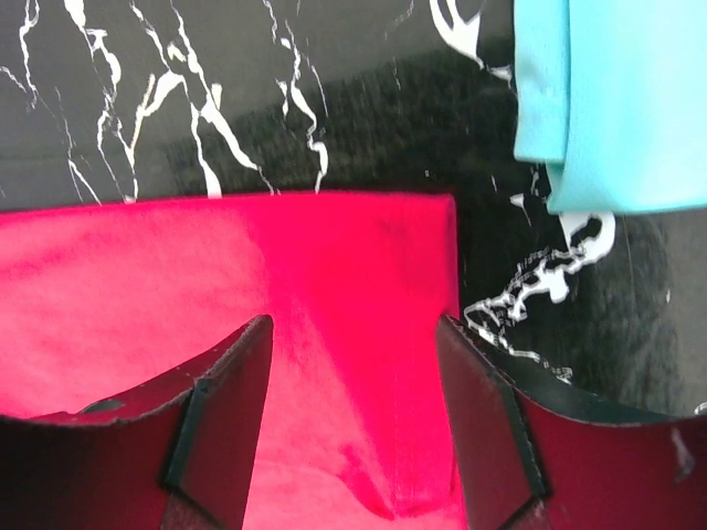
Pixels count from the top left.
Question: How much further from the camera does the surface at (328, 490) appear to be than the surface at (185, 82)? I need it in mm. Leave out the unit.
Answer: 38

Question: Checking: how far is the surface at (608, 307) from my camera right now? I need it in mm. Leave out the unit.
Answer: 140

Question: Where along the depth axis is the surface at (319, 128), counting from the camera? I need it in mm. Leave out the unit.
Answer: 149

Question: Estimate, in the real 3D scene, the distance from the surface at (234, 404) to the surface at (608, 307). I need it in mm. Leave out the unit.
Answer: 119

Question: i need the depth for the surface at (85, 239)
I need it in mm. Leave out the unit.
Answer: 188

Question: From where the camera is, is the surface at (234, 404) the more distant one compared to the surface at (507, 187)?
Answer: no

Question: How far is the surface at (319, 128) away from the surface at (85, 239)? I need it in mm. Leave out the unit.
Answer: 118

